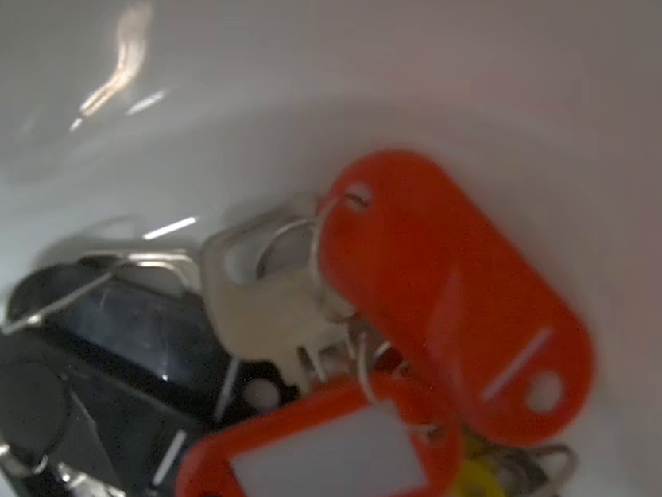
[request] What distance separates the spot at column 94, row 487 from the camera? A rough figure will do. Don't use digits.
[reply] nine centimetres
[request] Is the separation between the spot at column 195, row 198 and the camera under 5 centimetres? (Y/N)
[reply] N
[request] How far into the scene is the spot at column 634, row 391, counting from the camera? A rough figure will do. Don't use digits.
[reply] nine centimetres
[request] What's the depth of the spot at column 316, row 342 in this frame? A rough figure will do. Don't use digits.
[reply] eight centimetres
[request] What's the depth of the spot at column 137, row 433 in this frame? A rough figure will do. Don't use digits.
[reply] eight centimetres
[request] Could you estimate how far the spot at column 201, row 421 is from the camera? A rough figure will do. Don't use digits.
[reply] eight centimetres
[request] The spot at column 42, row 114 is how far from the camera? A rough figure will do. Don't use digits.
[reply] eight centimetres
